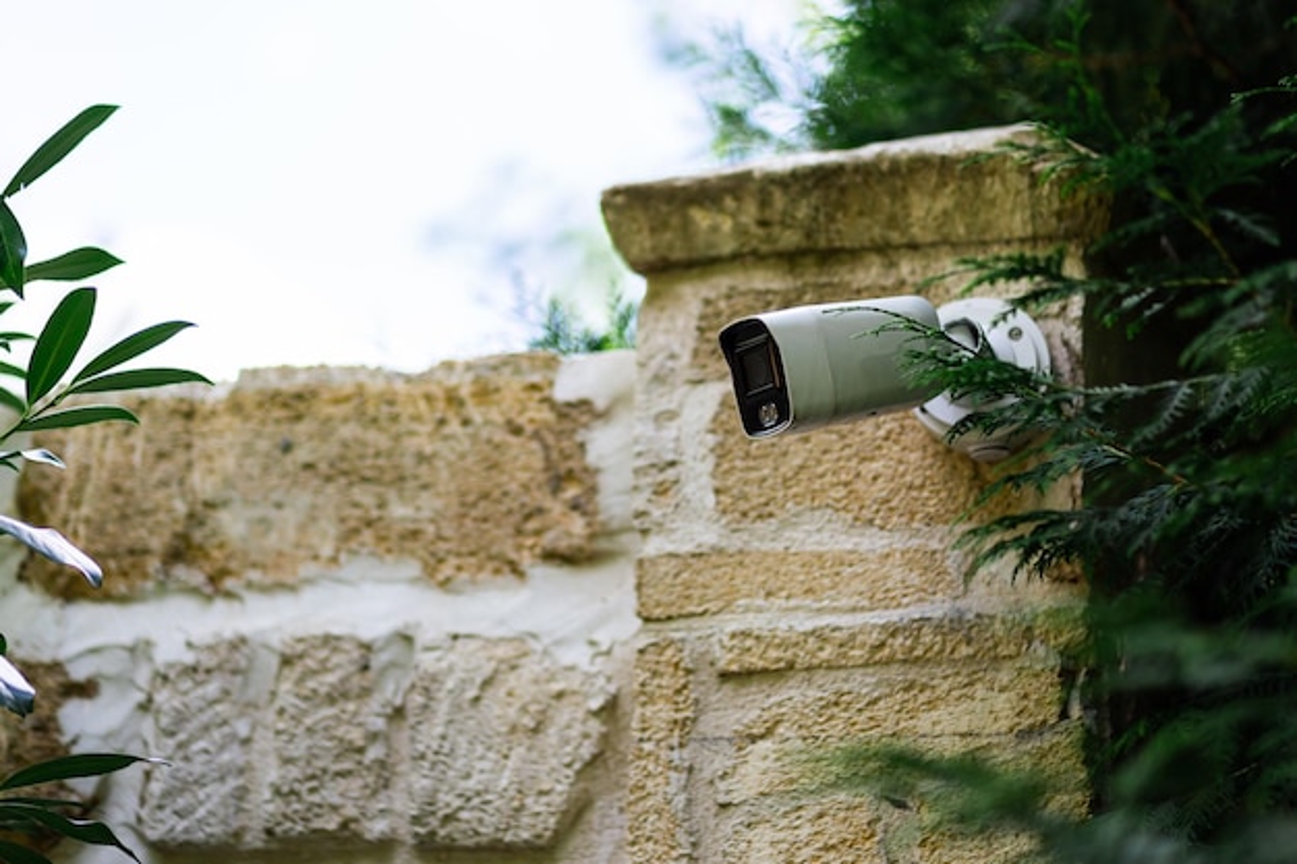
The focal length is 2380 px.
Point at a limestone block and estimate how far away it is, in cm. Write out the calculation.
Position in the image: (326, 479)
Endpoints: (23, 504), (583, 454)
Apparent size = √((583 − 23)² + (504 − 454)²) = 562 px
Actual size ≈ 41.5 cm
Depth = focal length × actual size ÷ apparent size = 2380 × 41.5 ÷ 562 = 175.7 cm
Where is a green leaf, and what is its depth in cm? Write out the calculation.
Position in the image: (137, 380)
Endpoints: (69, 388), (206, 378)
Apparent size = √((206 − 69)² + (388 − 378)²) = 137 px
Actual size ≈ 8.6 cm
Depth = focal length × actual size ÷ apparent size = 2380 × 8.6 ÷ 137 = 149.4 cm
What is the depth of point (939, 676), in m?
1.505
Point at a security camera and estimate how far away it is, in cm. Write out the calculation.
Position in the image: (867, 363)
Endpoints: (730, 371), (1045, 355)
Apparent size = √((1045 − 730)² + (371 − 355)²) = 315 px
Actual size ≈ 18.9 cm
Depth = focal length × actual size ÷ apparent size = 2380 × 18.9 ÷ 315 = 142.8 cm
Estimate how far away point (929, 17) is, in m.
1.974
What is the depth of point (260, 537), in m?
1.761
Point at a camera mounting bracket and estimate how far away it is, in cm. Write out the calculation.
Position in the image: (999, 342)
Endpoints: (964, 452), (1001, 301)
Apparent size = √((1001 − 964)² + (452 − 301)²) = 155 px
Actual size ≈ 10.1 cm
Depth = focal length × actual size ÷ apparent size = 2380 × 10.1 ÷ 155 = 155.1 cm
